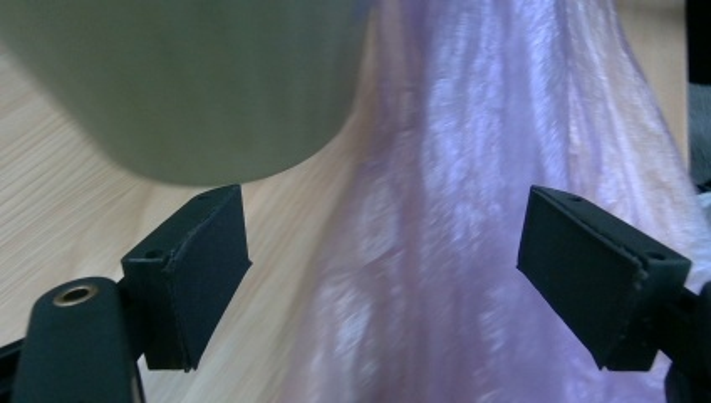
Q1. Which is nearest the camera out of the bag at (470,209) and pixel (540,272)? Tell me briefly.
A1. pixel (540,272)

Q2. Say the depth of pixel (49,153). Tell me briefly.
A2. 7.5 inches or so.

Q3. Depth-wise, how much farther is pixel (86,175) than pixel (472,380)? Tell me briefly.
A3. It's 1.8 inches farther away.

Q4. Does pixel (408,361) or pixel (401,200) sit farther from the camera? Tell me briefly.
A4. That would be pixel (401,200).

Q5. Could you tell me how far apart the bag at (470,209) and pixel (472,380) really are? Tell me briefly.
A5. The distance is about 3.1 inches.

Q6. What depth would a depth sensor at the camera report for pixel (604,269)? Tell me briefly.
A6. Depth: 2.8 inches.

